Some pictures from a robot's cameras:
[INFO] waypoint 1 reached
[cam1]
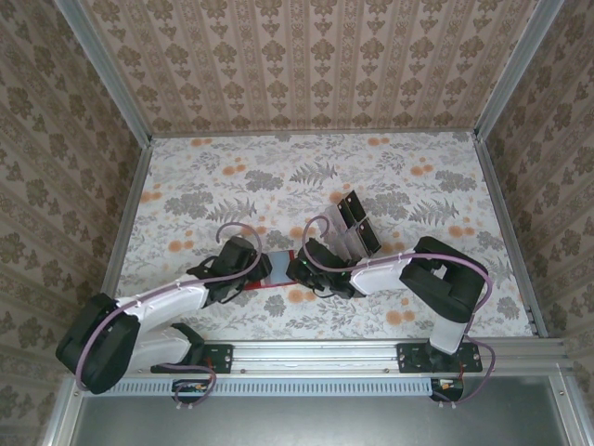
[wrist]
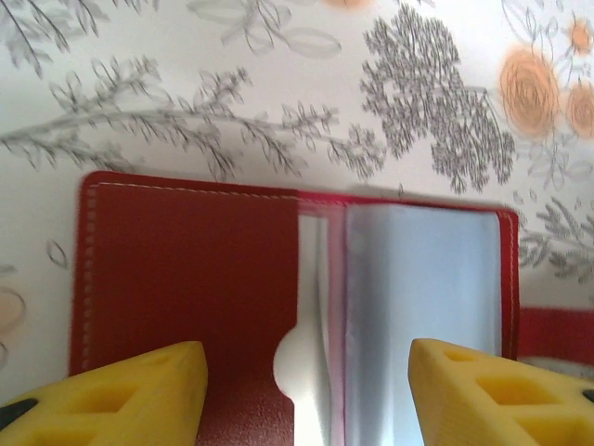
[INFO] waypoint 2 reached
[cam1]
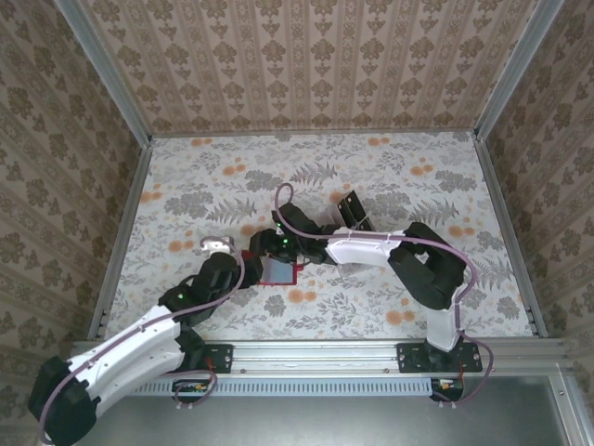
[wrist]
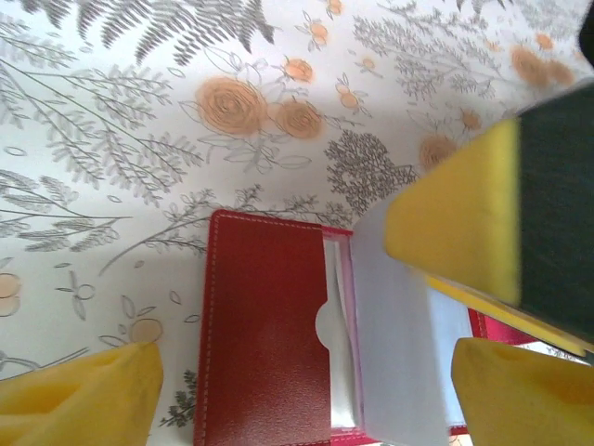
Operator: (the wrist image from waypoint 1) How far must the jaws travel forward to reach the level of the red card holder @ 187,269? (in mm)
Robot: The red card holder @ 187,269 is 13 millimetres ahead.
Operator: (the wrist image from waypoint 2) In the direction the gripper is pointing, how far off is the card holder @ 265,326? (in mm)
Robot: Approximately 55 millimetres.
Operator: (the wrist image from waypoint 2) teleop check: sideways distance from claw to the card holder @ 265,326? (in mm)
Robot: Roughly 18 millimetres left for the card holder @ 265,326.
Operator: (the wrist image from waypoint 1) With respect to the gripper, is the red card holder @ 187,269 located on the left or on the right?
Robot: I'd say left.
